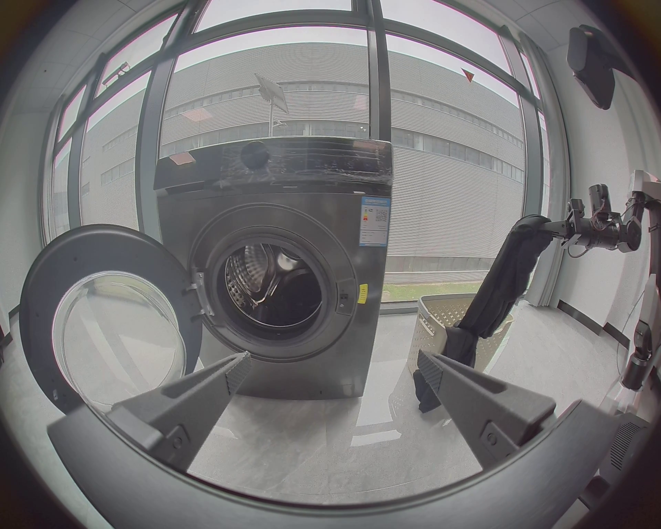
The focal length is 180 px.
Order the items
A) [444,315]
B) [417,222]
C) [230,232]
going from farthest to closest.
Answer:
[417,222], [444,315], [230,232]

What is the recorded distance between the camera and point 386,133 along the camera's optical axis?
0.755 m

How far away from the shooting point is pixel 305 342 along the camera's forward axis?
487mm

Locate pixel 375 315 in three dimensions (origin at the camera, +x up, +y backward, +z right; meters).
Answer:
(-0.137, -0.465, 0.123)

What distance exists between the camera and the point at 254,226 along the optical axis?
0.381 meters

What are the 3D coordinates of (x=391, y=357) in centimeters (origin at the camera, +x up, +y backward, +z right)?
(-46.5, -80.6, 30.5)

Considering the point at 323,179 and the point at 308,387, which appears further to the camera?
the point at 308,387

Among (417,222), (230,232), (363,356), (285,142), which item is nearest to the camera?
(285,142)

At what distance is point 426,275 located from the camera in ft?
3.792

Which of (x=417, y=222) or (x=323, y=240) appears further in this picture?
(x=417, y=222)

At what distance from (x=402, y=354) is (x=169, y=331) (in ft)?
3.111

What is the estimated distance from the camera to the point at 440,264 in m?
1.135

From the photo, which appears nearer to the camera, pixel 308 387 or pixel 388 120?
pixel 308 387

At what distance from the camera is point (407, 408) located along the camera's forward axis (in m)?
0.536

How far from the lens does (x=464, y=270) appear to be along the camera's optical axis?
1166mm

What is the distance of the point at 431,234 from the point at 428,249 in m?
0.099

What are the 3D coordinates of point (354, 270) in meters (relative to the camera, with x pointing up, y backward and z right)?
(-0.016, -0.421, 0.058)

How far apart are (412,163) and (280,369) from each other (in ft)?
3.942

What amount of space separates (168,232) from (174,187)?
0.387 feet

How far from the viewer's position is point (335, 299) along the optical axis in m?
0.450

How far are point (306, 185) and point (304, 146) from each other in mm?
85

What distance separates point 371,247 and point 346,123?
873 mm

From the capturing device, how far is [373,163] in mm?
341
